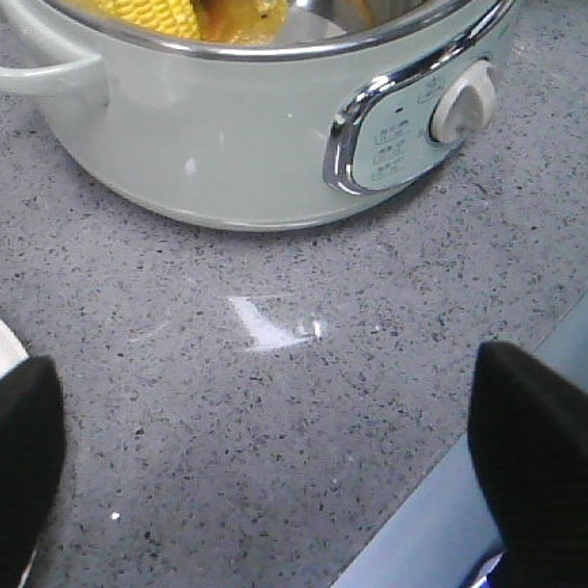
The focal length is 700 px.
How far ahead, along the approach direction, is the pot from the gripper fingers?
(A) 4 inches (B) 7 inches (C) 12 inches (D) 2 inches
(B) 7 inches
